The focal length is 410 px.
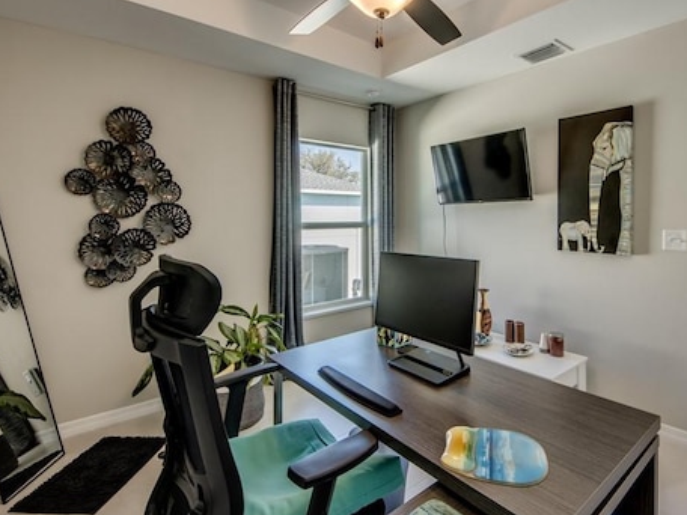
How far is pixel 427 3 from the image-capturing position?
181 cm

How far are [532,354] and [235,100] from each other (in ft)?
9.47

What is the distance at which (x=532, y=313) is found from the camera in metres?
3.05

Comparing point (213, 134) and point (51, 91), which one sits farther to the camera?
point (213, 134)

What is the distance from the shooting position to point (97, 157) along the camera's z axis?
2.78 meters

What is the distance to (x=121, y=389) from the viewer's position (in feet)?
9.95

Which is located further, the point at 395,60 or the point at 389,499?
the point at 395,60

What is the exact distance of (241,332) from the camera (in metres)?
2.93

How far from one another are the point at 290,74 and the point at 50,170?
5.64ft

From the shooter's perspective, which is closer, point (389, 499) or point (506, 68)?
point (389, 499)

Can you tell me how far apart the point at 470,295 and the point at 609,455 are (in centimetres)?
64

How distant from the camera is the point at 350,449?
1.10 m

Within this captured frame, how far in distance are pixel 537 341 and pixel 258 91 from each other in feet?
9.78

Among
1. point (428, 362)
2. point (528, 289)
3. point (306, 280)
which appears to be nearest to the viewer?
point (428, 362)

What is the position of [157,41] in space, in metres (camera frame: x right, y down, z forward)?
(-1.18, -1.40, 2.74)

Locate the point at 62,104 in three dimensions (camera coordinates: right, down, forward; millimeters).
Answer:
(-1682, -941, 2681)

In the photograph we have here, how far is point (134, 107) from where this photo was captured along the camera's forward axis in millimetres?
2896

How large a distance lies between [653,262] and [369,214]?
8.20ft

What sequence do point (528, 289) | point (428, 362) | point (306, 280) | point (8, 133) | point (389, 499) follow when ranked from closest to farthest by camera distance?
point (389, 499) → point (428, 362) → point (8, 133) → point (528, 289) → point (306, 280)

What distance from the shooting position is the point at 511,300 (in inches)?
126

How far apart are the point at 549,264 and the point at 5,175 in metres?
3.52

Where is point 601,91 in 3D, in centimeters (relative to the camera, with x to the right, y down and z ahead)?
(174, -112, 249)

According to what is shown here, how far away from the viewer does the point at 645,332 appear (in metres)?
2.38
